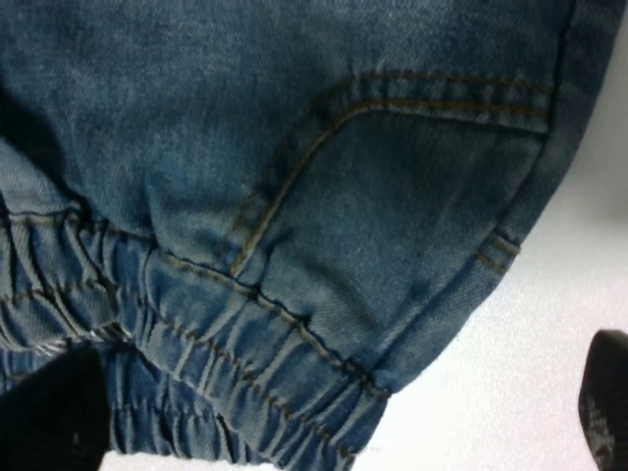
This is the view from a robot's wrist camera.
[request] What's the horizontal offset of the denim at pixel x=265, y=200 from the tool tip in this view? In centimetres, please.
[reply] left: 2.0
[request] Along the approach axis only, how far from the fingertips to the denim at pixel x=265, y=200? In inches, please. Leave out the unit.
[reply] 3.0
